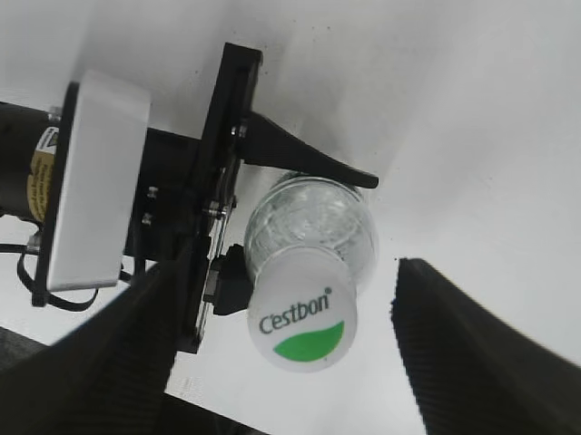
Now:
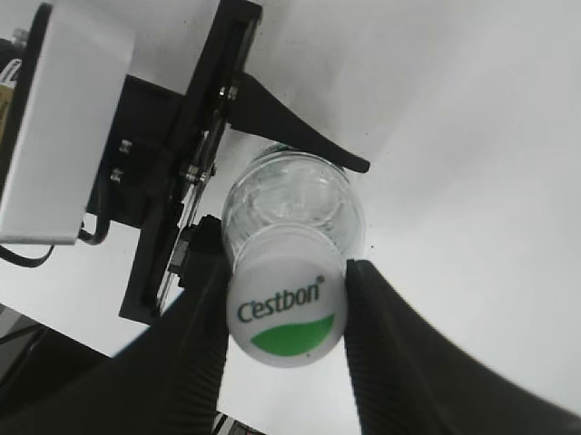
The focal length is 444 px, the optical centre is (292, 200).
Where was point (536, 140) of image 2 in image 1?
[542, 137]
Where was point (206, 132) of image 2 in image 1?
[224, 169]
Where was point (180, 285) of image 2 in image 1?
[215, 312]
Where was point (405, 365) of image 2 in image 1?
on the gripper
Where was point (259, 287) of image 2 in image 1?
[274, 302]
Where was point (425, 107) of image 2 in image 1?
[427, 119]
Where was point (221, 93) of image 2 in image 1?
[233, 133]
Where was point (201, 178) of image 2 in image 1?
[223, 212]
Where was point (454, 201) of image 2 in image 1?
[469, 205]
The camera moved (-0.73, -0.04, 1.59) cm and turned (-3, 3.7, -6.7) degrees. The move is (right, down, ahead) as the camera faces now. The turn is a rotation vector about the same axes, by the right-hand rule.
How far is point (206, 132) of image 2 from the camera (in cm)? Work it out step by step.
Match in image 1: (224, 169)
Lens distortion: small
Without the rotation = (224, 169) rotated by (3, -3.7, 6.7) degrees = (199, 135)
Parallax in x = 199 − 206 = -7 px, too small to triangulate
Depth by eye ≈ 21.8 cm
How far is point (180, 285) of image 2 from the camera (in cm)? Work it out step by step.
Match in image 1: (215, 312)
Lens distortion: small
Without the rotation = (215, 312) rotated by (3, -3.7, 6.7) degrees = (175, 278)
Parallax in y = 278 − 285 = -7 px, too small to triangulate
Depth by eye ≈ 22.5 cm
